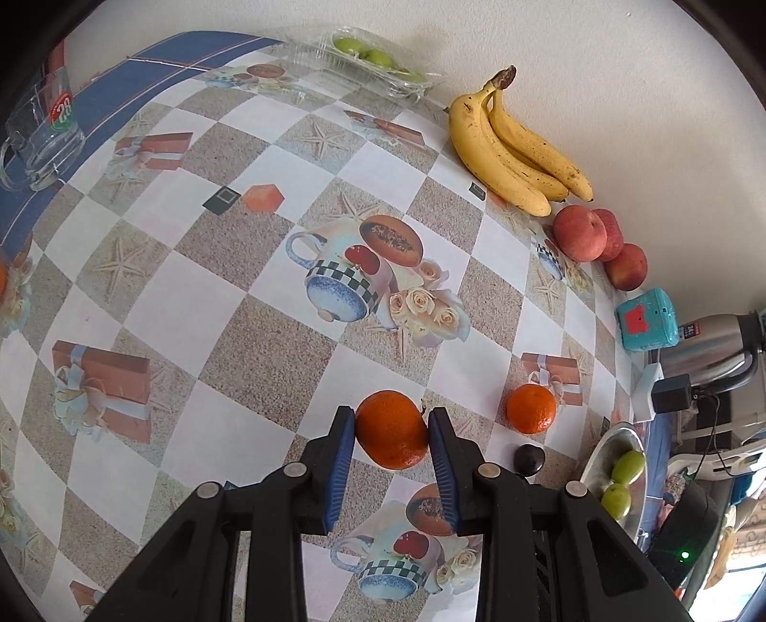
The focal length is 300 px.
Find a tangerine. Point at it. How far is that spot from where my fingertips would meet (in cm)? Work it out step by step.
Where the fingertips would meet: at (387, 414), depth ≈ 13.1 cm
Tangerine: at (392, 433), depth ≈ 11.1 cm
Ahead = object depth - fingertip depth = 11.1 - 13.1 = -2.0 cm
Right of the fingertips ≈ 0.2 cm
Down from the fingertips ≈ 0.3 cm
Distance = √(ahead² + right² + down²) = √((-2.0)² + 0.2² + 0.3²) = 2.0 cm
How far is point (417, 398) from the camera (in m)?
0.190
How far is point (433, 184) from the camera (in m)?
0.247
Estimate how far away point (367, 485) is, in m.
0.162
